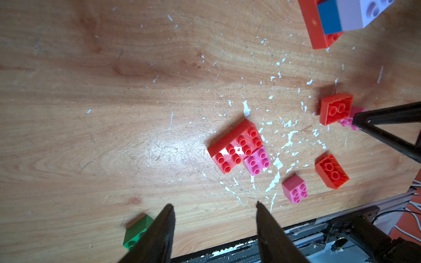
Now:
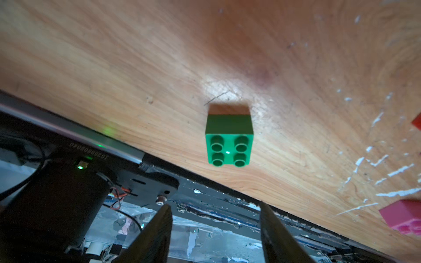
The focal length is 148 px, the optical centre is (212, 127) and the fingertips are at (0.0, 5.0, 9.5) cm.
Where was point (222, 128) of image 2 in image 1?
[133, 233]
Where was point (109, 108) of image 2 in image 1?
out of view
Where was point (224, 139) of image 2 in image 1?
[135, 239]
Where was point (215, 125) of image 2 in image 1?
[130, 233]
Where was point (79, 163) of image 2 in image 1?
out of view
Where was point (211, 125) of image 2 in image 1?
[128, 234]
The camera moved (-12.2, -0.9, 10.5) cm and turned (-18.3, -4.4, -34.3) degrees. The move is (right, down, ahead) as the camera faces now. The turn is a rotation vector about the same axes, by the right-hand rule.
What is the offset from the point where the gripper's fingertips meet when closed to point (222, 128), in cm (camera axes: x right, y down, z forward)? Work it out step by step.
Same point in image 1: (133, 233)
Lens distortion: small
Corrected for the turn = (133, 233) rotated by (18.3, 4.4, 34.3) degrees = (127, 125)
Shift in x = 127 - 222 = -95 px
Pixels from centre = 127 - 212 = -85 px
Depth = (focal length * move right - pixels from centre * move ahead) / shift = (148 * (-12.2) - (-85) * 10.5) / (-95) = (-1805.6 - (-892.5)) / (-95) = -913.1 / (-95) = 9.6 cm
Right of the camera = (x - centre x) * depth / focal length = (222 - 212) * 9.6 / 148 = 0.6 cm
Down from the camera = (y - centre y) * depth / focal length = (128 - 127) * 9.6 / 148 = 0.1 cm
From the fingertips = (right, down, depth) - fingertips = (0.6, 0.1, 9.6) - (0.0, 5.0, 9.5) = (0.6, -4.9, 0.1) cm
Would the fingertips close on that exact spot? no
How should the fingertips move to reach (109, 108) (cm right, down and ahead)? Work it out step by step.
Same point in image 1: out of view, so can't triangulate
Estimated depth ~ 11.1 cm
Right of the camera = (x - centre x) * depth / focal length = (109 - 212) * 11.1 / 148 = -7.7 cm
Down from the camera = (y - centre y) * depth / focal length = (108 - 127) * 11.1 / 148 = -1.4 cm
From the fingertips = (right, down, depth) - fingertips = (-7.7, -1.4, 11.1) - (0.0, 5.0, 9.5) = (-7.7, -6.4, 1.6) cm
Would the fingertips close on that exact spot? no
